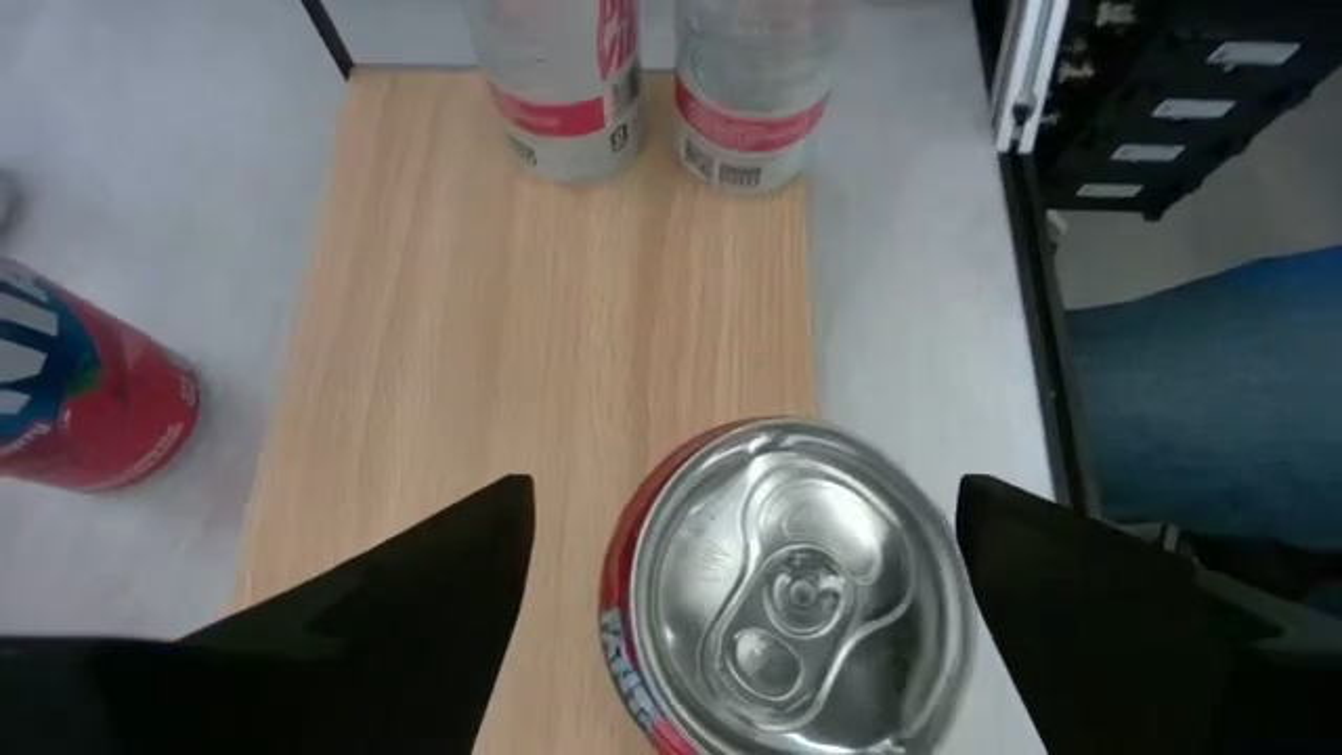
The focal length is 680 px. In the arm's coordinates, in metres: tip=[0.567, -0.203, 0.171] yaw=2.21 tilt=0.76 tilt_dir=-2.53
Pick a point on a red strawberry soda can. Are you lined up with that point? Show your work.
Red strawberry soda can: at (787, 588)
Going straight down, the gripper lands at: (737, 507)
Offset right in the image ≈ 0.008 m
Offset up in the image ≈ -0.012 m
Image right, in the arm's axes = (cos(yaw), sin(yaw)) = (cos(2.21), sin(2.21)) = (-0.597, 0.803)
Image up, in the arm's axes = (-sin(yaw), cos(yaw)) = (-0.803, -0.597)
Move = offset right × image right + offset up × image up = 0.008 × (-0.597, 0.803) + (-0.012) × (-0.803, -0.597) = (0.005, 0.014) m
Goal = tip + move = (0.567, -0.203) + (0.005, 0.014) = (0.572, -0.189) m
Distance to move = √(0.005² + 0.014²) = 0.015 m
Lined up (within 0.02 m)? 0.015 < 0.02, so yes
